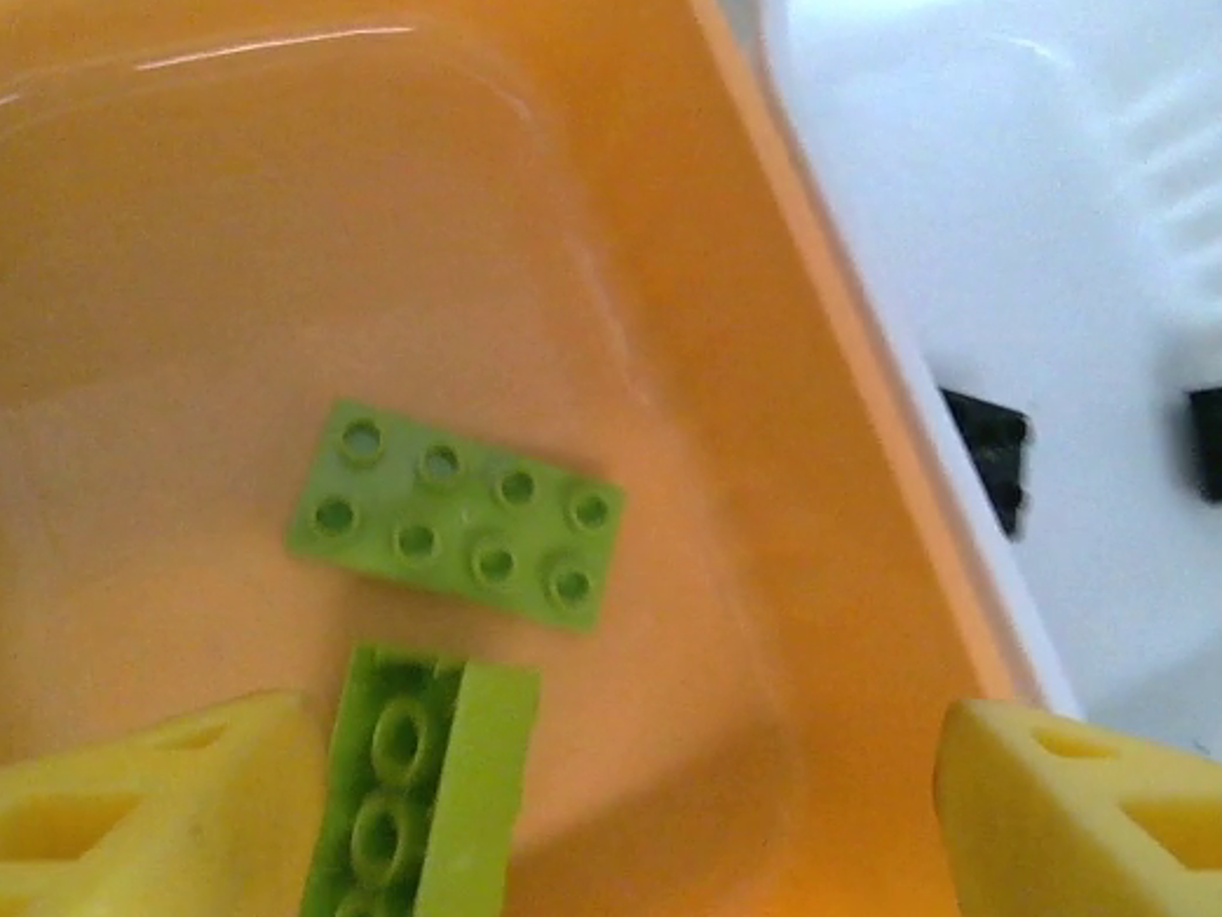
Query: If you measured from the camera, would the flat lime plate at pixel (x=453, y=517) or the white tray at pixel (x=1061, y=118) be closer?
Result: The flat lime plate.
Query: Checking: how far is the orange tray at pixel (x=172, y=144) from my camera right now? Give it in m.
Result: 0.194 meters.
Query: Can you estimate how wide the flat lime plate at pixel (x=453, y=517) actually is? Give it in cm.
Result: 3.1 centimeters.
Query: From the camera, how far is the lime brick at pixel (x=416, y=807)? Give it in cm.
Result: 16.3 centimeters.
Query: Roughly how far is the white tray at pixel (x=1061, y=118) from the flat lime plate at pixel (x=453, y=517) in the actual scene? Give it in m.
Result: 0.215 meters.
